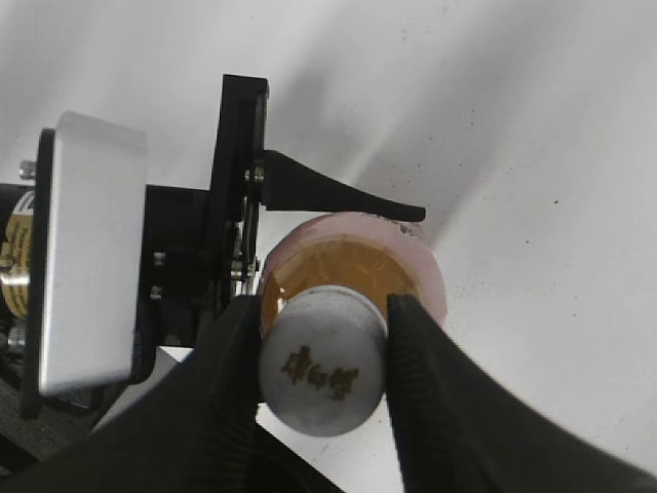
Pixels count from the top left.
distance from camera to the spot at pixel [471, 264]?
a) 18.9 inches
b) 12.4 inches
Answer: b)
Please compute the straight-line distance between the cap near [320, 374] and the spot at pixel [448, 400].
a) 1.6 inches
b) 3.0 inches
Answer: a)
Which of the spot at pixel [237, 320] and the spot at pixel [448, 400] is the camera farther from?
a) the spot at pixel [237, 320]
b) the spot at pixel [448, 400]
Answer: a)
